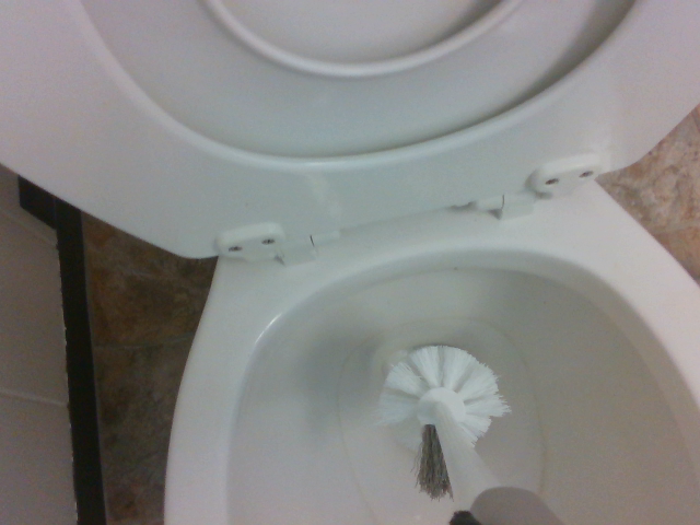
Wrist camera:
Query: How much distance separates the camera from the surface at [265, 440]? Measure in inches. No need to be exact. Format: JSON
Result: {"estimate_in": 17}
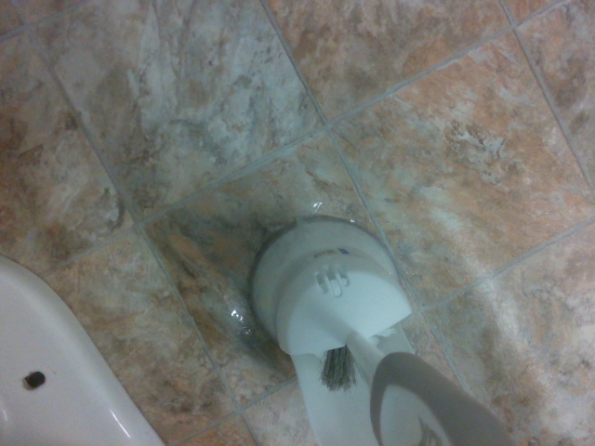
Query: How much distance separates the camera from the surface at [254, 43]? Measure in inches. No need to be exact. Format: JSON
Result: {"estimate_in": 20}
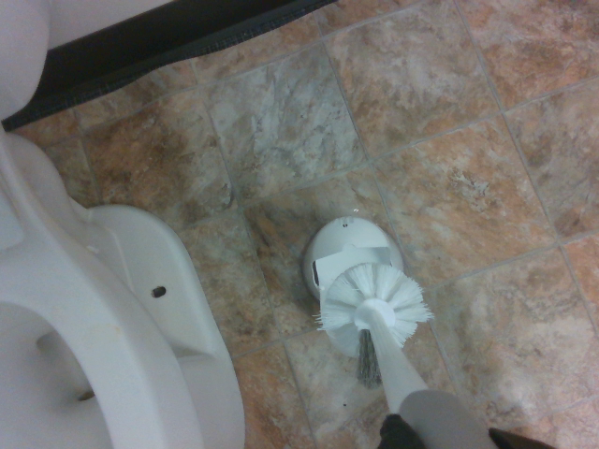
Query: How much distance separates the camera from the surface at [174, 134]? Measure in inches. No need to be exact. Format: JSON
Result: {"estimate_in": 33}
